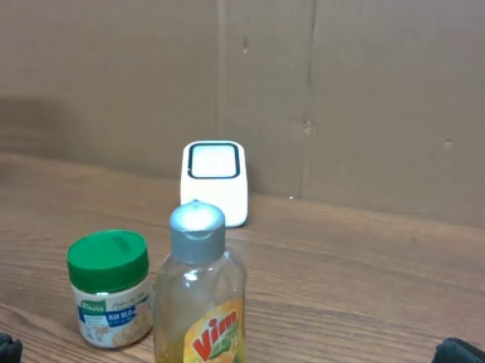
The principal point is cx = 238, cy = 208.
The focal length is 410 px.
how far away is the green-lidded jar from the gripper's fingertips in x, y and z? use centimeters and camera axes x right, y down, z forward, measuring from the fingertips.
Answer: [-10.7, 0.4, 23.9]
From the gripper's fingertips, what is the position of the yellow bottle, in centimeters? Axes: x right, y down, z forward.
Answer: [-2.2, 1.1, 13.3]
